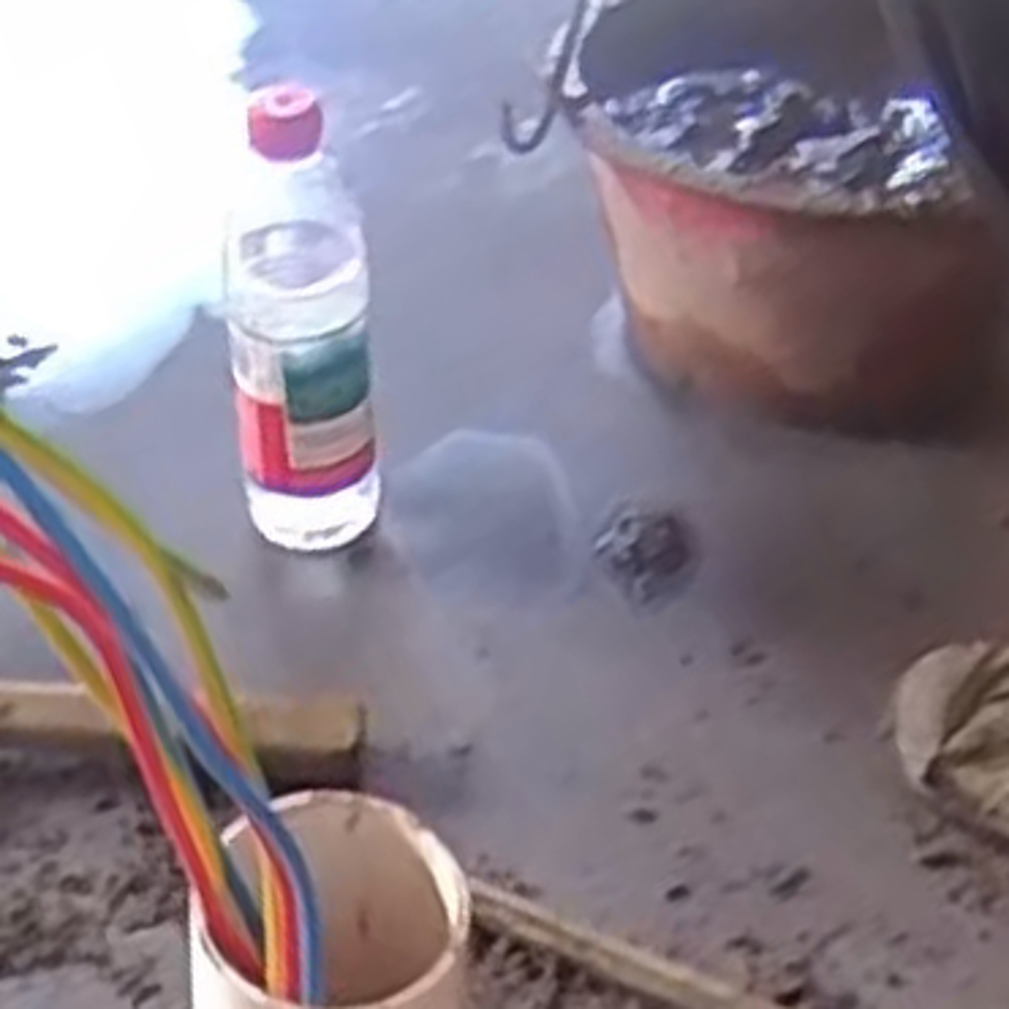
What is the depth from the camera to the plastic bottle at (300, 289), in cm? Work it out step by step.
Opposite edges: (285, 84), (309, 554)
True span across the line of sight ≈ 21.2 cm
Span in pixels = √((309 − 285)² + (554 − 84)²) = 471 px
Focal length ≈ 1840 px
Distance from the camera = focal length × true span / span in pixels = 1840 × 21.2 / 471 = 82.8 cm
